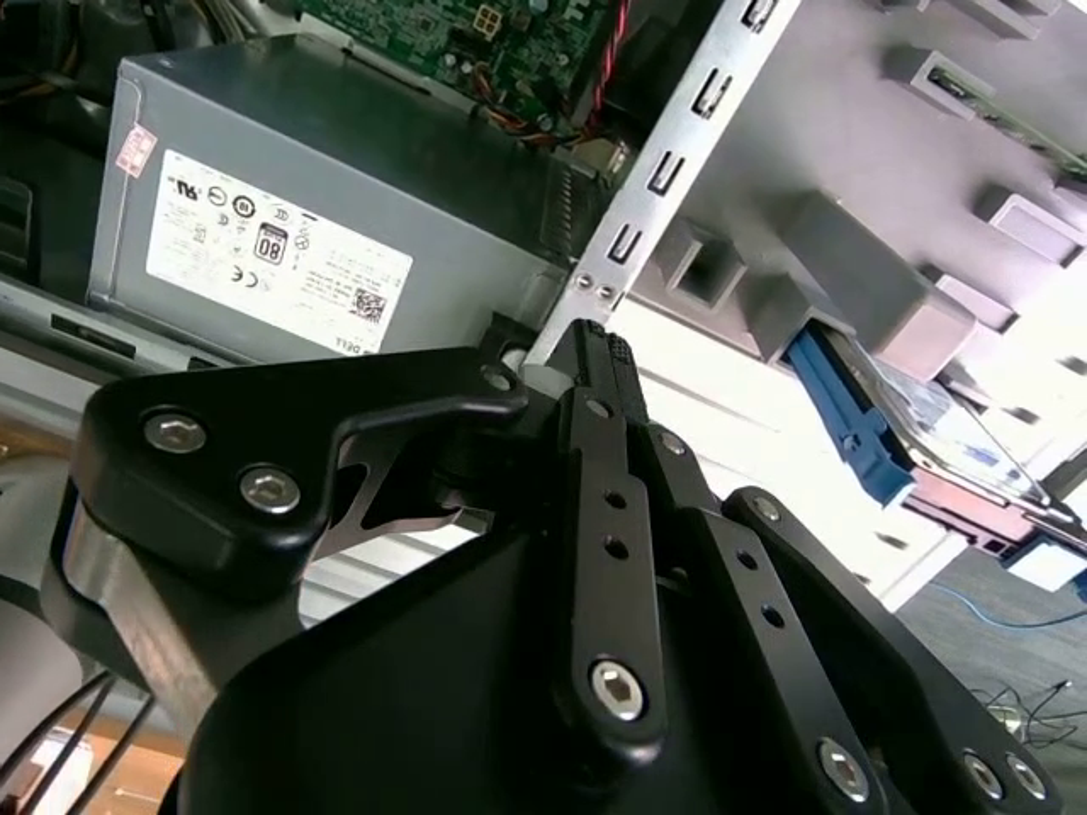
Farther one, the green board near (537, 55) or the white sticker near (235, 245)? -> That's the green board.
